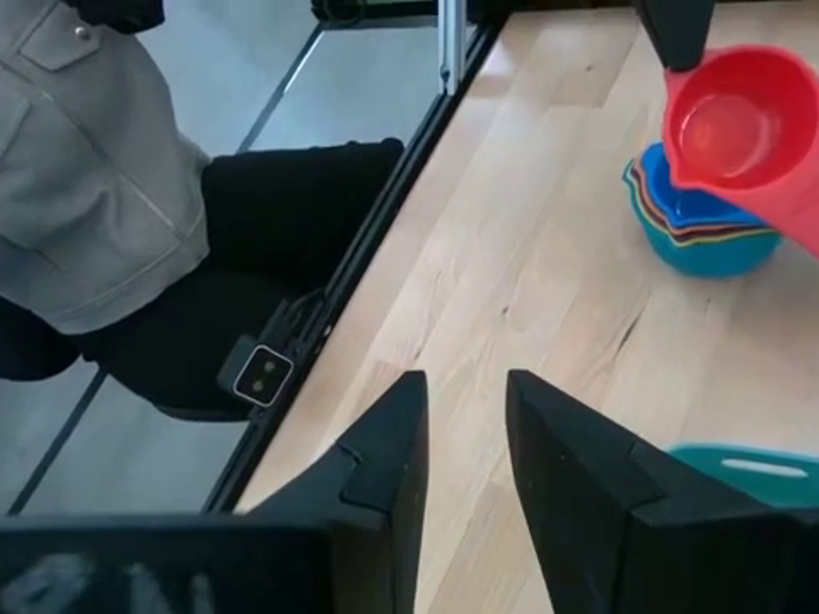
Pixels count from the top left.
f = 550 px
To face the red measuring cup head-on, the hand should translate 129 millimeters to the right and 42 millimeters up.
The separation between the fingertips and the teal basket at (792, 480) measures 228 millimeters.
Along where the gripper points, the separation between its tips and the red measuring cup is 142 millimeters.
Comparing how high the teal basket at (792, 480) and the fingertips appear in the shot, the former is lower.
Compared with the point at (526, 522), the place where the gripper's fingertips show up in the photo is higher.
